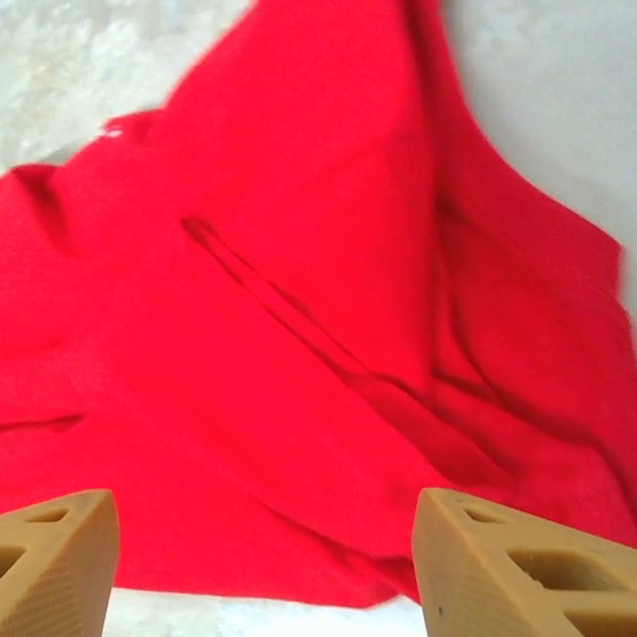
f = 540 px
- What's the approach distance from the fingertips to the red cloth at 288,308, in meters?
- 0.135 m
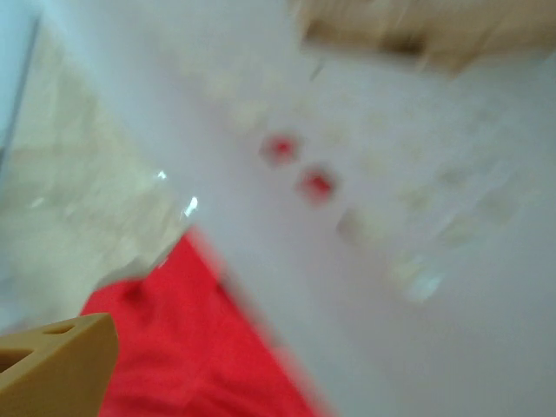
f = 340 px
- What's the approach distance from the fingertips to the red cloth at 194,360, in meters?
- 0.143 m
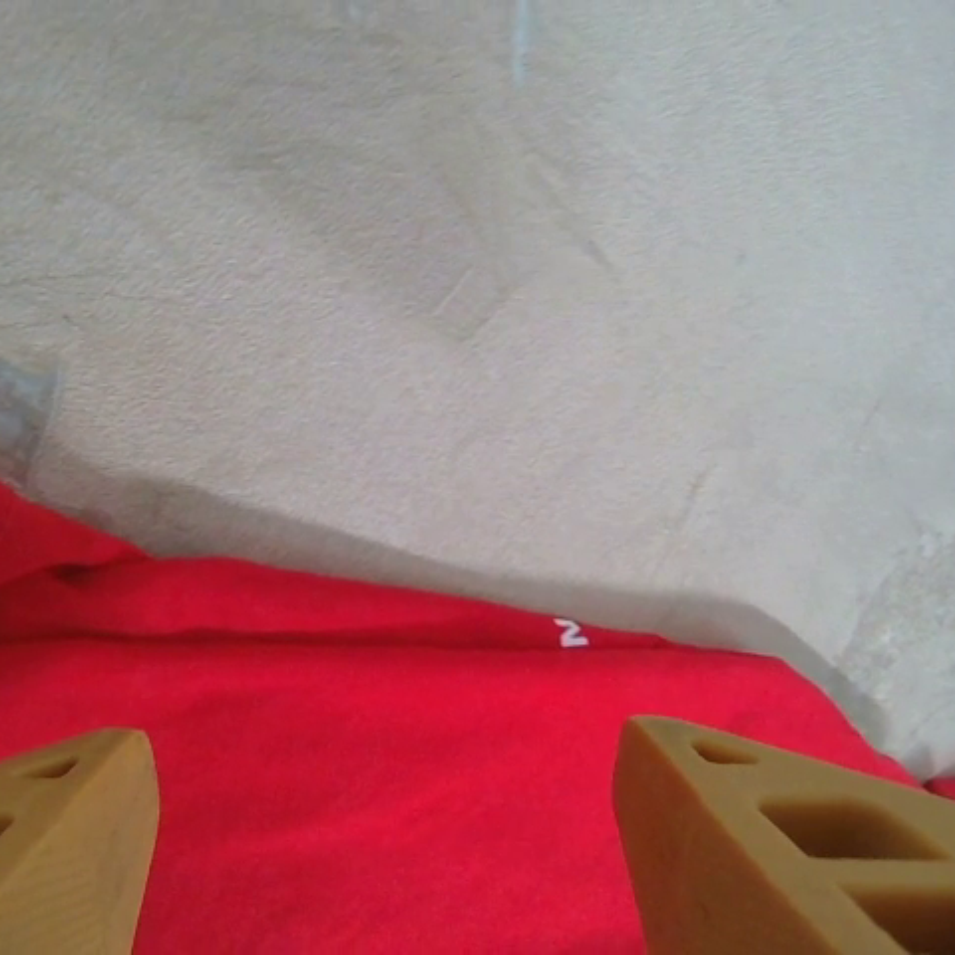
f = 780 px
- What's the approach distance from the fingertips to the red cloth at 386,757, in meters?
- 0.044 m
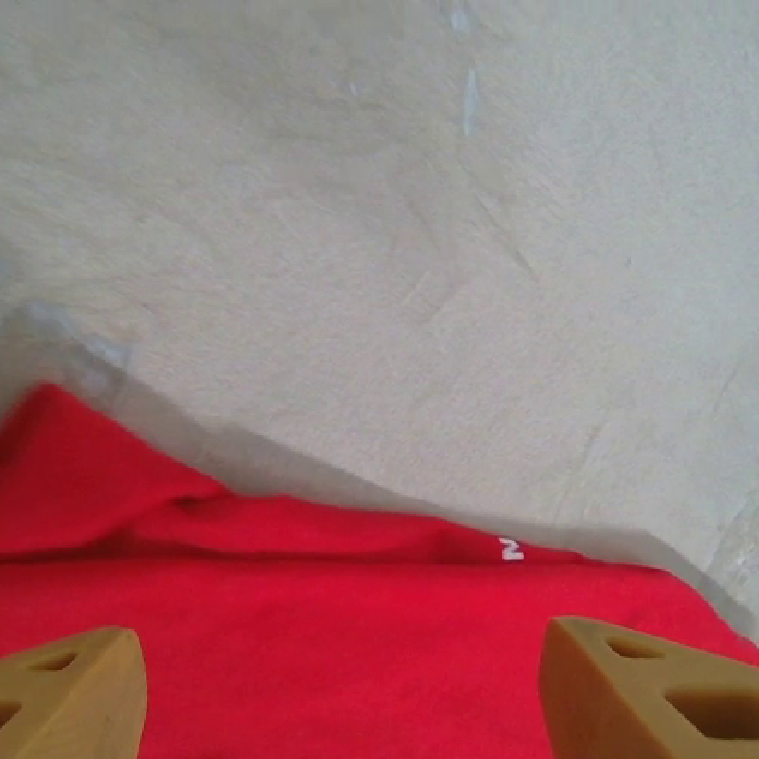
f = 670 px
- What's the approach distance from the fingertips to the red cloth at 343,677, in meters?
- 0.053 m
